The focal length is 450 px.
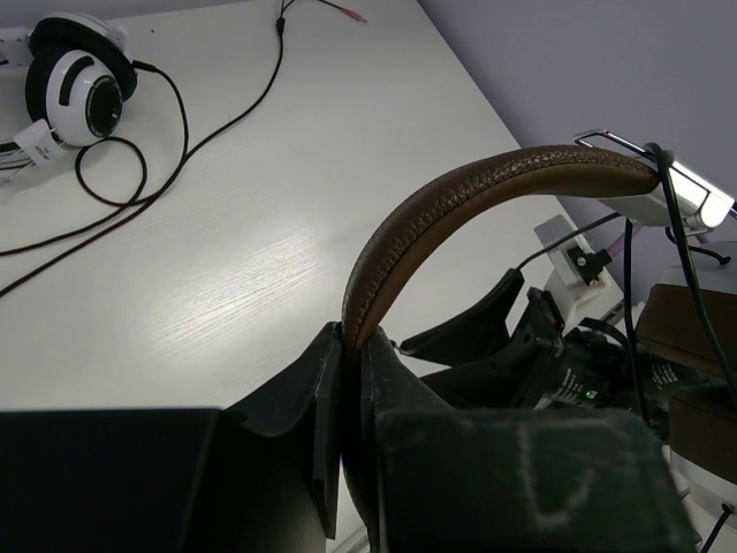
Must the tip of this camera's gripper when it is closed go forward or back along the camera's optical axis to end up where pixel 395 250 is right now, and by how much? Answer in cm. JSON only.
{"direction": "back", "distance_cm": 2.9}

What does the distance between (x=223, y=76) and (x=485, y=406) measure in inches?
21.52

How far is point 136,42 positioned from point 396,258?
2.081 feet

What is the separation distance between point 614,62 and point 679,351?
0.624 meters

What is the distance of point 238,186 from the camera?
0.563 m

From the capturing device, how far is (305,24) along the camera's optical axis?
700mm

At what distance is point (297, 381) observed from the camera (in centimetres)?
9.3

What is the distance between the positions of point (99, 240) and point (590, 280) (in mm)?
477

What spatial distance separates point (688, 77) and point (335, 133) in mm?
466

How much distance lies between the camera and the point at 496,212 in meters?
0.708

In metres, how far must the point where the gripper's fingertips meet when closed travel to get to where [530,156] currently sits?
0.076

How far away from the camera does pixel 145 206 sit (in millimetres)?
509

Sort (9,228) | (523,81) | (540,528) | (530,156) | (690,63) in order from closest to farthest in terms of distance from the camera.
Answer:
(540,528), (530,156), (9,228), (690,63), (523,81)

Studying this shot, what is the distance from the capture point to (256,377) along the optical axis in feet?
1.612

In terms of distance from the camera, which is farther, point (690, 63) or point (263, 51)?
point (263, 51)

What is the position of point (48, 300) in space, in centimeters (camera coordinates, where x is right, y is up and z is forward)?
(-32.2, -1.7, 44.4)

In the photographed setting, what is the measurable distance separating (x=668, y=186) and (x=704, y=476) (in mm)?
104

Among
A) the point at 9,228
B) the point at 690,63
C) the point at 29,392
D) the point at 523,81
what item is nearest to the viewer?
the point at 29,392

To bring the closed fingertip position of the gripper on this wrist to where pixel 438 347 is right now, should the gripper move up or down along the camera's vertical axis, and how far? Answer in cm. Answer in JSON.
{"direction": "down", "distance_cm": 4.0}

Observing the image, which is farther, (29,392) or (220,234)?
(220,234)

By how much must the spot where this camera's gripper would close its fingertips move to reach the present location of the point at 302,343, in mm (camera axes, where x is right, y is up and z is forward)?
(-75, -54, 374)

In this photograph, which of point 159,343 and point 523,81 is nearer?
point 159,343

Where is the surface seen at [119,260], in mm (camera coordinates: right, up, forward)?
(-272, 24, 481)

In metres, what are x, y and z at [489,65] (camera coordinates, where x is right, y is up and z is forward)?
(0.206, 0.380, 0.780)

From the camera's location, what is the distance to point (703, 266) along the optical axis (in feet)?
0.508

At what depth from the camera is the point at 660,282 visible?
16.5 centimetres

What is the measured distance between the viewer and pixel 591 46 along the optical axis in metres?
0.642
